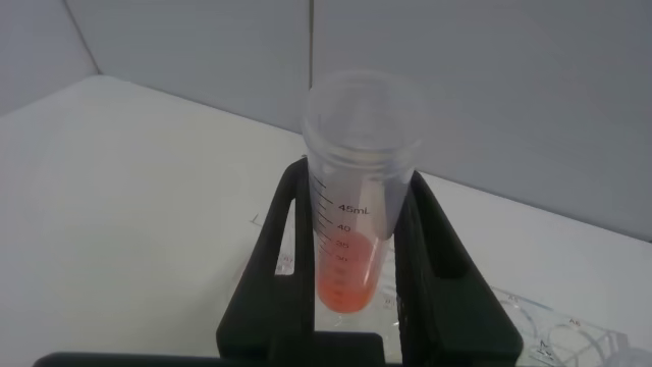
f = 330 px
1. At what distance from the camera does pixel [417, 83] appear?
approximately 34.7 cm
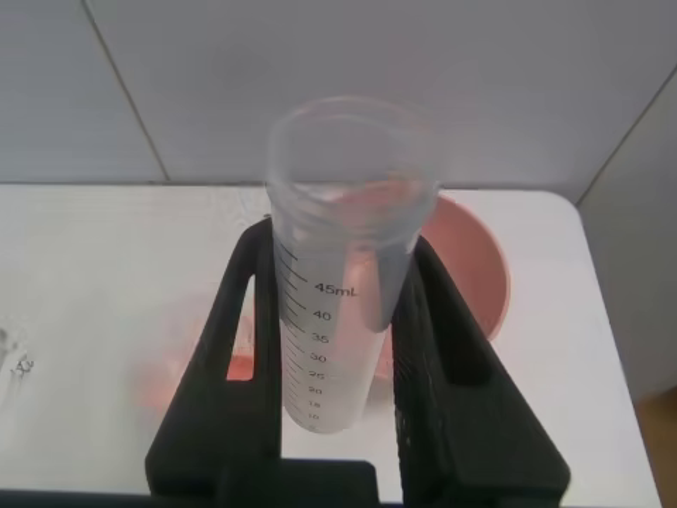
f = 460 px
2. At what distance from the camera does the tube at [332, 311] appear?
approximately 10.8 cm
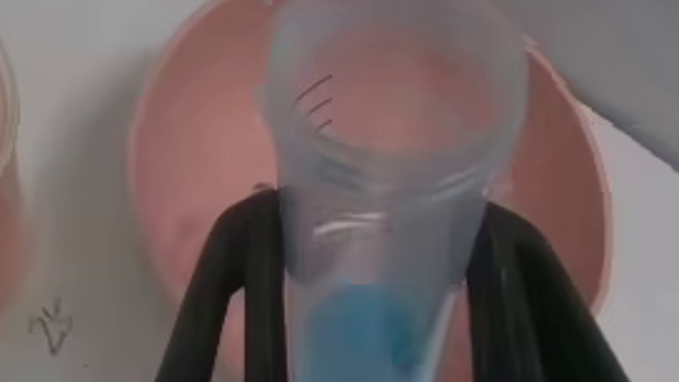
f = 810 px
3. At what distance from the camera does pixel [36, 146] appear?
approximately 28.5 cm
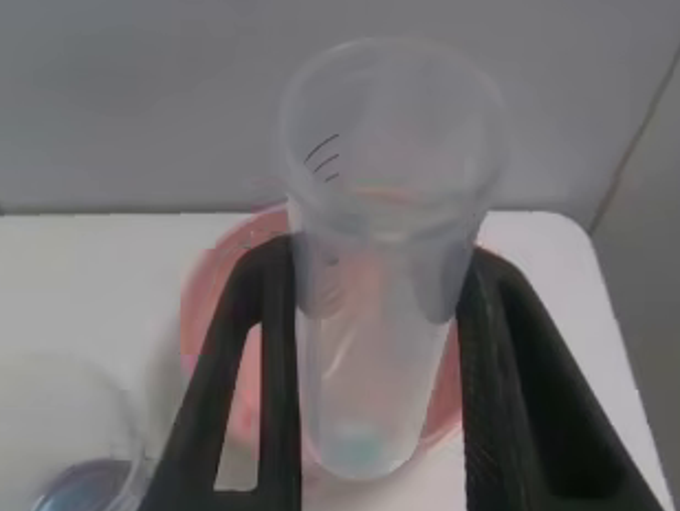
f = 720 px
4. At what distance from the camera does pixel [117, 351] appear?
approximately 40.3 cm
